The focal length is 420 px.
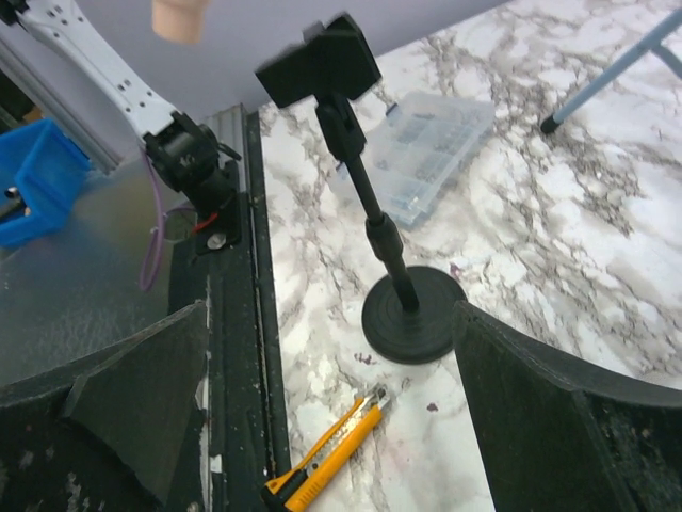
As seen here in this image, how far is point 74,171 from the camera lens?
0.84 meters

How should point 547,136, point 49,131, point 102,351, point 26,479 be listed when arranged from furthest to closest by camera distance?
1. point 49,131
2. point 547,136
3. point 102,351
4. point 26,479

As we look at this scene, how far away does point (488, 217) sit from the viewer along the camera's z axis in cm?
47.8

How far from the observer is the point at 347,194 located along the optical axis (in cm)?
53.9

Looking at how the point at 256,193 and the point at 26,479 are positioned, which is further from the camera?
the point at 256,193

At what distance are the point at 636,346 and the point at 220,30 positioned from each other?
0.77 metres

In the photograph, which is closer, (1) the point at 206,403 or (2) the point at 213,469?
(2) the point at 213,469

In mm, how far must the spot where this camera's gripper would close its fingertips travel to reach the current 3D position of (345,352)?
296

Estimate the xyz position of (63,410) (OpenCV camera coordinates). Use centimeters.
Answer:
(-5.1, 2.7, 7.5)

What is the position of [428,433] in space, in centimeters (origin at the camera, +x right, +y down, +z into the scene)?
(7.3, 15.1, 36.1)

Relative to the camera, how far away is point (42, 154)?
766 millimetres

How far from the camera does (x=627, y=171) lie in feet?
1.50

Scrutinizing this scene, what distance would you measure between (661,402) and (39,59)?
93.4cm

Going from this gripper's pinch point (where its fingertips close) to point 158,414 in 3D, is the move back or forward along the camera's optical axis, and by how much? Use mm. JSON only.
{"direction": "back", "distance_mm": 38}

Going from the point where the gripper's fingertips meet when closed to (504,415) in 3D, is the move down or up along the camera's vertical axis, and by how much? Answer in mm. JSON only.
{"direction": "down", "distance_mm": 18}

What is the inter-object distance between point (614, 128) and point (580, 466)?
0.55 meters

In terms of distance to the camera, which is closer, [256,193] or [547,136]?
[547,136]

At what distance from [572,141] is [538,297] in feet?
0.74

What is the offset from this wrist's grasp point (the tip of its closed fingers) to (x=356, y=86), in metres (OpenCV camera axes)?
(0.012, -0.104, 0.056)

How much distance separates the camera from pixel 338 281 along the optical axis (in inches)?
19.45

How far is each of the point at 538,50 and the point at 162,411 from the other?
0.73 m

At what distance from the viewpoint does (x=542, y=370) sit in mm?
84

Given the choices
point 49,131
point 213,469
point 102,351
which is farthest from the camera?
point 49,131

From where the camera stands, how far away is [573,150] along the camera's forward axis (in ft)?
1.63

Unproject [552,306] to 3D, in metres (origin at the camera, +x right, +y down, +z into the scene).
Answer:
(0.197, 0.045, 0.392)

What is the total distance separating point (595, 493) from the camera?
6.8cm

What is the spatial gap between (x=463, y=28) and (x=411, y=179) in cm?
43.4
